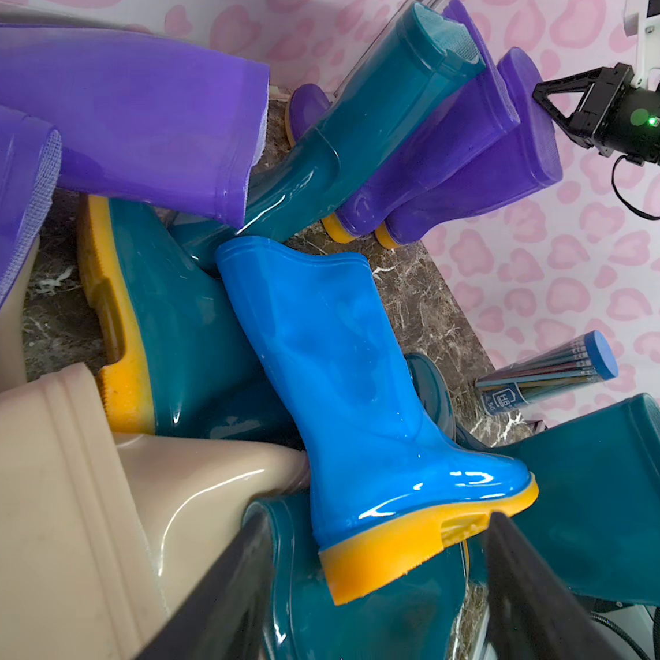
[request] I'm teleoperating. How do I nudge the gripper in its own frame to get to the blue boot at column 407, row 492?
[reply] right by 2.0 cm, down by 12.6 cm, forward by 11.5 cm
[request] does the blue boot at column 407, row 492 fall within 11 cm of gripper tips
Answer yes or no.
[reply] no
